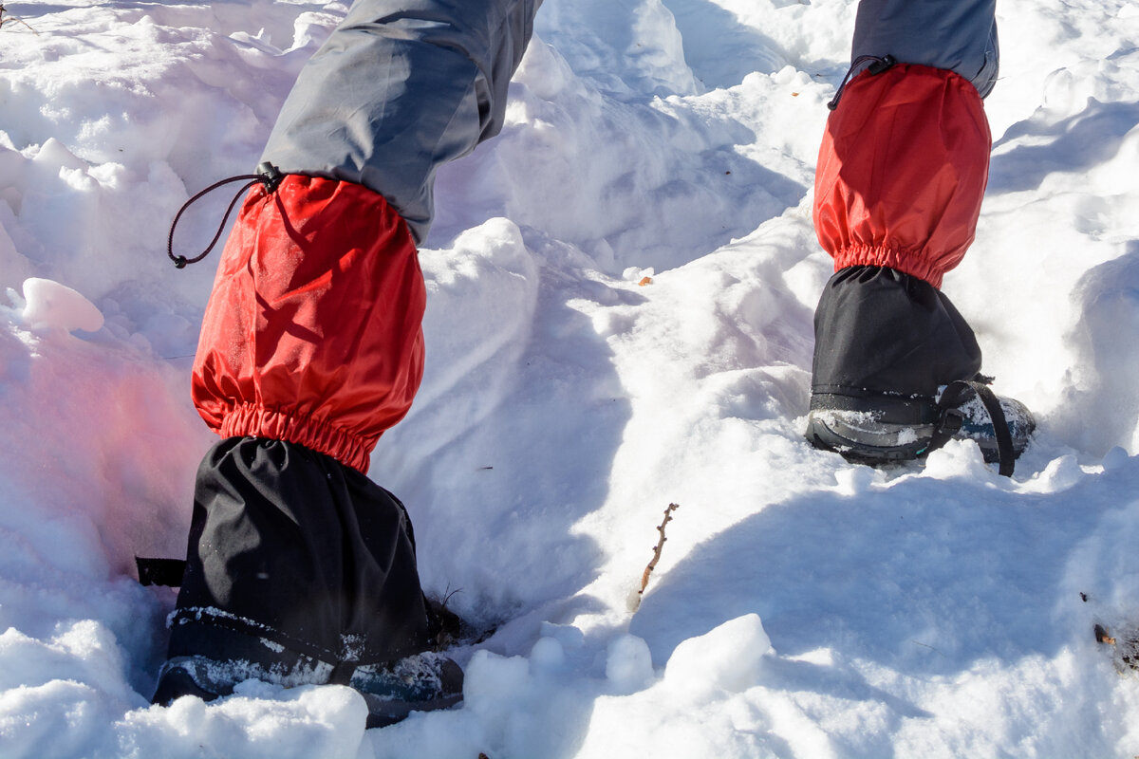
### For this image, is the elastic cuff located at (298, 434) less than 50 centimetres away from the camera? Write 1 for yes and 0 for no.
0

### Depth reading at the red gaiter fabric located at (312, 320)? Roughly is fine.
Approx. 106 centimetres

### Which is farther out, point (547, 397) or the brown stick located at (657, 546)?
Point (547, 397)

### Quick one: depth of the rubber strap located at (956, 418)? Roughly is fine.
Approx. 131 centimetres

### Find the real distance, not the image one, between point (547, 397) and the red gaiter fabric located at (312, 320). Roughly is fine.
Approx. 42 centimetres

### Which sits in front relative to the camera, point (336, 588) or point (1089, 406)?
Point (336, 588)

